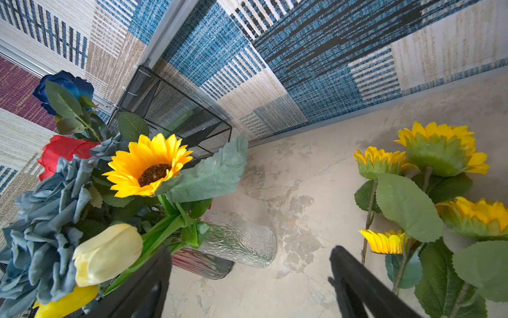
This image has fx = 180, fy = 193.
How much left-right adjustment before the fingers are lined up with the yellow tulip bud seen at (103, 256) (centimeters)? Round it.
11 cm left
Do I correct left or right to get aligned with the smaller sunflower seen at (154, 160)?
Left
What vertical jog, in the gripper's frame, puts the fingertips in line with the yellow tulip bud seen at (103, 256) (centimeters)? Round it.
3 cm down
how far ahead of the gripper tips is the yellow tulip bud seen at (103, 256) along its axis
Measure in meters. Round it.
0.02 m
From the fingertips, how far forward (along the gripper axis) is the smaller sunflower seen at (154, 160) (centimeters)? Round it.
9 cm
